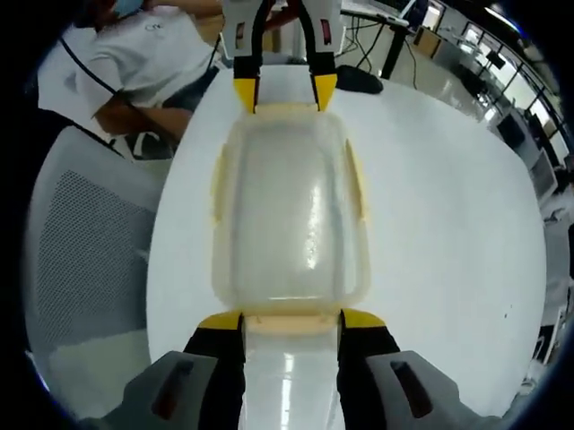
hey which is further back, the point at column 178, row 305 or the point at column 407, row 217
Answer:
It would be the point at column 407, row 217.
Check whether the distance from the camera to the point at column 169, row 280 exceeds 400 mm. (yes/no)
Answer:
No
Give an estimate of the distance between the point at column 416, row 279 and the point at column 169, row 280. I need it in mm.
Answer:
About 277 mm apart.
Need depth of the point at column 415, row 249 from the camera. I need it in mm.
Answer:
Its depth is about 183 mm.
how far between the point at column 415, row 249 and the point at column 407, row 217
I need it in mm.
Answer:
40 mm or so.
If I'm looking through this camera, how far away is the point at column 416, row 279 (mm)?
Answer:
172 mm.
How far away does the point at column 429, row 278 sit from the point where this was shot (mm)?
Answer:
The point at column 429, row 278 sits about 172 mm away.
